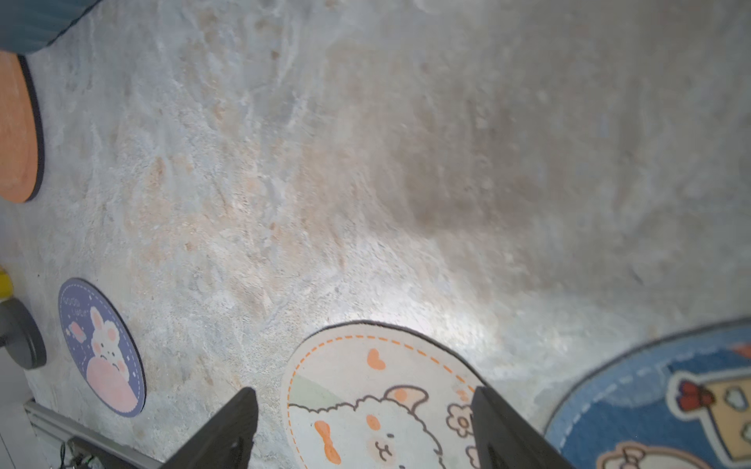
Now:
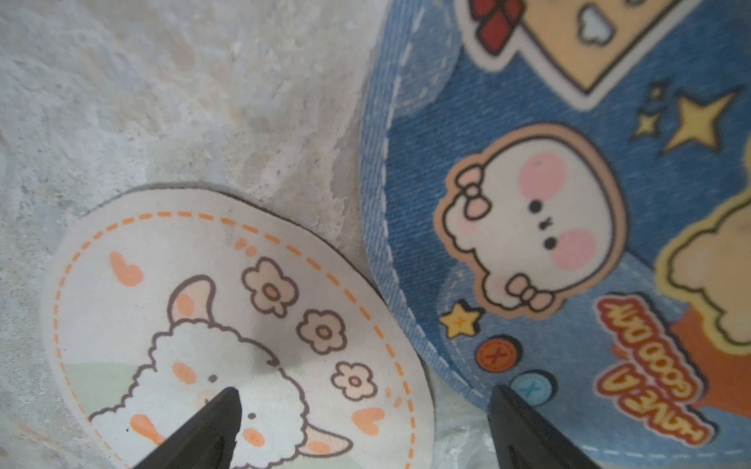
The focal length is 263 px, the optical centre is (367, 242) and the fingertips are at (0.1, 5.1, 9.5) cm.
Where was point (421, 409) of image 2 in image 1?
out of view
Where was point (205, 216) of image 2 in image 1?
[447, 368]
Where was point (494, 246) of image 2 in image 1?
out of view
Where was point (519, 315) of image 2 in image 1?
out of view
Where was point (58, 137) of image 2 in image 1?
[377, 282]
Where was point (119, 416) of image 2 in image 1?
[310, 415]
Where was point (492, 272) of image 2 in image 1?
out of view
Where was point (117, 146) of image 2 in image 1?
[411, 306]
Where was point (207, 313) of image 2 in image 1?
[412, 406]
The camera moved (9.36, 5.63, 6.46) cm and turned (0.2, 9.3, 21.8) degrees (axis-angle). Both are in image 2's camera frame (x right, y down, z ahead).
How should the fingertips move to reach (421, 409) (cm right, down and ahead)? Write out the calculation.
In image 1: out of view, so can't triangulate
Estimated depth ≈ 9.7 cm
Right of the camera ≈ 2.0 cm
Down from the camera ≈ 5.7 cm
Offset = (right, down, depth) − fingertips = (2.0, 5.7, 9.7) − (0.1, 5.1, 9.5) = (1.9, 0.6, 0.2) cm
Would closing now pinch that exact spot? yes
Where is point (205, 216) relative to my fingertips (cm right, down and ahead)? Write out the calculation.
In image 1: (447, 368)
Lens distortion: small
Corrected for the turn = (447, 368) rotated by (-0.2, -9.3, -21.8) degrees = (442, 334)
Disparity in x = 442 − 205 = 237 px
Pixels from centre = 442 − 367 = 75 px
Depth = (focal length × move right − pixels from centre × move ahead) ÷ disparity = (263 × 9.36 − 75 × 6.46) ÷ 237 = (2461.68 − 484.5) ÷ 237 = 1977.18 ÷ 237 = 8.3 cm
Right of the camera = (x − centre x) × depth ÷ focal length = (205 − 367) × 8.3 ÷ 263 = -5.1 cm
Down from the camera = (y − centre y) × depth ÷ focal length = (216 − 242) × 8.3 ÷ 263 = -0.8 cm
Offset = (right, down, depth) − fingertips = (-5.1, -0.8, 8.3) − (0.1, 5.1, 9.5) = (-5.2, -5.9, -1.2) cm
Would closing now pinch that exact spot? no
